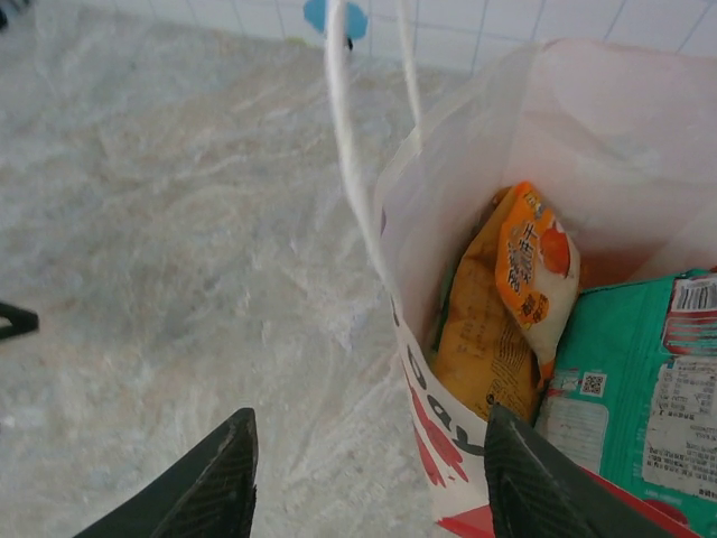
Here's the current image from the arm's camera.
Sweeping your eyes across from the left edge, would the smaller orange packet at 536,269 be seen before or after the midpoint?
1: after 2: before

1

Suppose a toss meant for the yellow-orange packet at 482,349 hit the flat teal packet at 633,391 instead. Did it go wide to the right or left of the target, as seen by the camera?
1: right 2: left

1

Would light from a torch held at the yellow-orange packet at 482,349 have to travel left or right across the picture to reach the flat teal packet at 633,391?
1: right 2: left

1

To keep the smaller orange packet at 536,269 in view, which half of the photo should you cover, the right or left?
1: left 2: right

1

